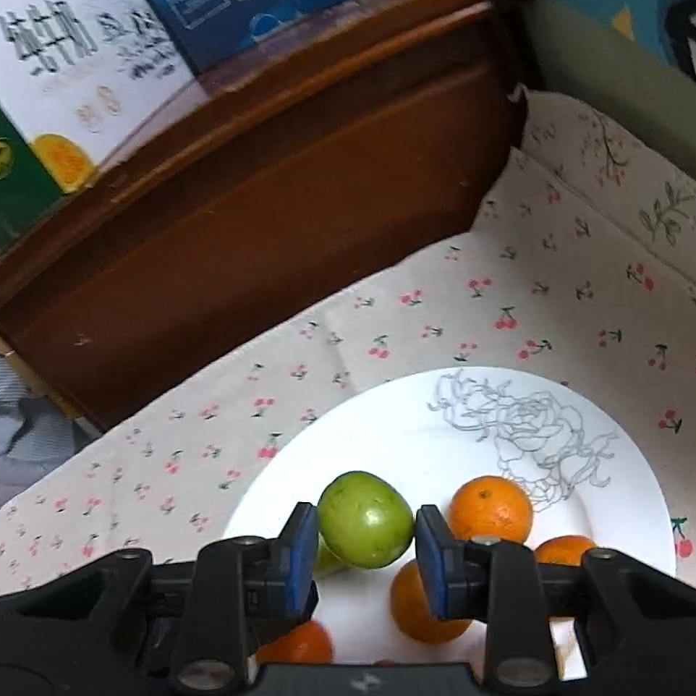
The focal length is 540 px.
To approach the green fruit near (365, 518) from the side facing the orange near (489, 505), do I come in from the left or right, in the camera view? right
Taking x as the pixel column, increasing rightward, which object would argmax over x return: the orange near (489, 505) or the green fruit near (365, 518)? the orange
